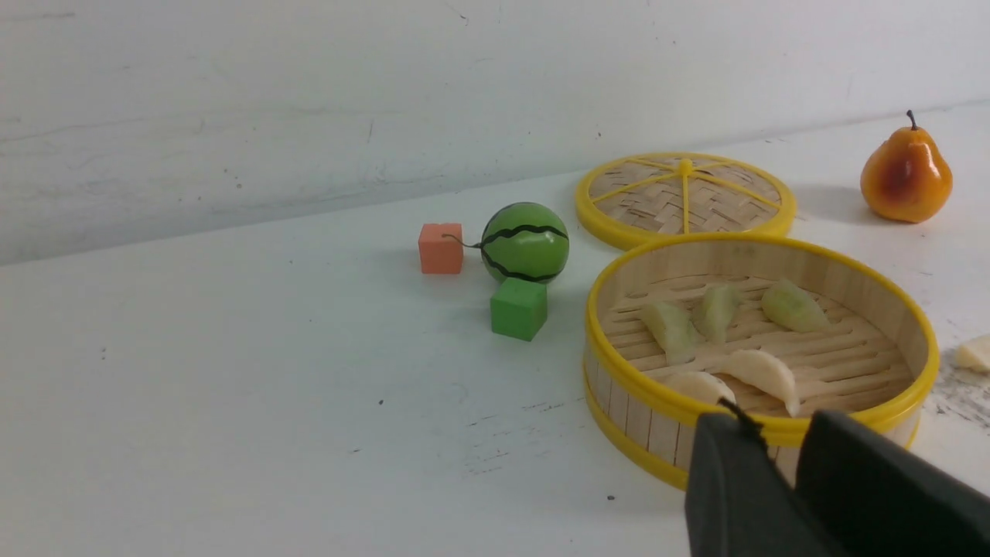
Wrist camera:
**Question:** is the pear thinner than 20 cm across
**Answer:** Yes

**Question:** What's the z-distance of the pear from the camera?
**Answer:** Approx. 65.7 cm

